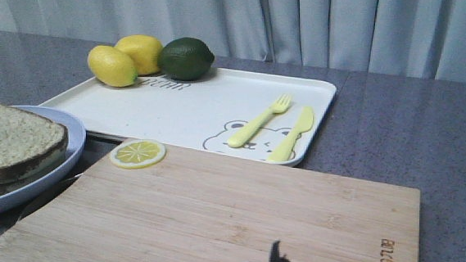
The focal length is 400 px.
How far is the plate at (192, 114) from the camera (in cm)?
58.5
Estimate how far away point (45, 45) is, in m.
0.849
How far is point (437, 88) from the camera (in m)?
0.636
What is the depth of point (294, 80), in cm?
64.2
